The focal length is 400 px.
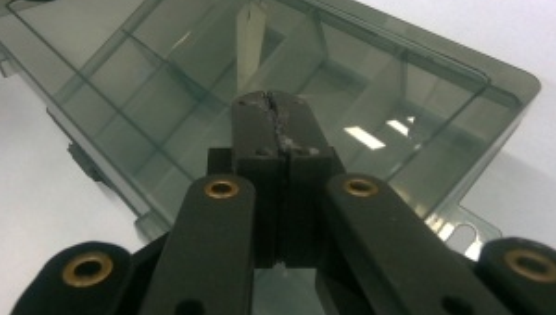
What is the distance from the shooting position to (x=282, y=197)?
0.089 metres

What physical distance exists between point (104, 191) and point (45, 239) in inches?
1.85

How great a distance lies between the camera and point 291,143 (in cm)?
9.2

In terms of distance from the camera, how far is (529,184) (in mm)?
183

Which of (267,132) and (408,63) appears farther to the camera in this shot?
(408,63)

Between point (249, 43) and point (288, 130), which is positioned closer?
point (288, 130)

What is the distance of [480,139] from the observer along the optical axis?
0.527ft

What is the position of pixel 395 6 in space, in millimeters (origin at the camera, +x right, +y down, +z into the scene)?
(66, -86, 232)

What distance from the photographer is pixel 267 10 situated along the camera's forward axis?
0.716ft

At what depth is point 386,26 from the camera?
7.28 inches

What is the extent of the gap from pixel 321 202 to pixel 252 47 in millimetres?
152

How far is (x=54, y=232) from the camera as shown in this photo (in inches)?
9.18

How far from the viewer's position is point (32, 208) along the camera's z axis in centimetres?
24.5

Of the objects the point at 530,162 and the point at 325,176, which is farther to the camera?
the point at 530,162

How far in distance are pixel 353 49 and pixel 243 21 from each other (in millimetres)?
62

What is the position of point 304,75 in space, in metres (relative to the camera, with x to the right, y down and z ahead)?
(0.014, -0.046, 0.222)

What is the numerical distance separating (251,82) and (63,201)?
14.0 centimetres
